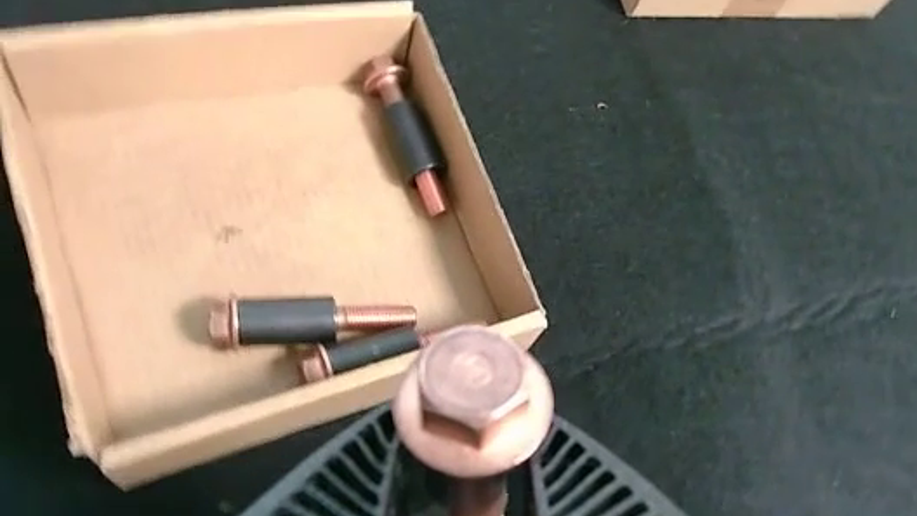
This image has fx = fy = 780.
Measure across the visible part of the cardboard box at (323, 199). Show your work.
Actual span ≈ 16.0 cm
Endpoints: (33, 267), (480, 163)
Span in pixels = √((480 − 33)² + (267 − 163)²) = 459 px
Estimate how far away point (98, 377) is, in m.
0.273
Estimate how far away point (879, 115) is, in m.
0.472
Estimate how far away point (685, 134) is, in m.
0.415
